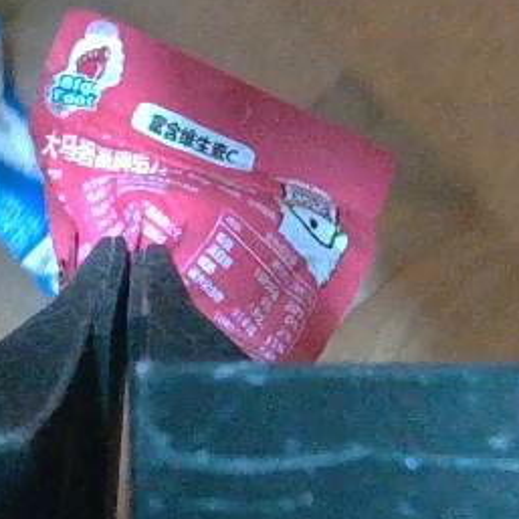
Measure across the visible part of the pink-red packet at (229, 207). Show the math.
True size ≈ 7.9 cm
Edge pixels: (33, 128), (372, 265)
Apparent size = √((372 - 33)² + (265 - 128)²) = 366 px
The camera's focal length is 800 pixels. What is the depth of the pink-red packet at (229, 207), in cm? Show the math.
Distance from the camera = focal length × true size / apparent size = 800 × 7.9 / 366 = 17.3 cm
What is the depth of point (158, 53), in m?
0.177
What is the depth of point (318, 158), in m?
0.179
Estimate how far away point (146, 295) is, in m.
0.111
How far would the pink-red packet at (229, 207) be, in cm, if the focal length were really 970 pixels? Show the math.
Distance from the camera = focal length × true size / apparent size = 970 × 7.9 / 366 = 20.9 cm
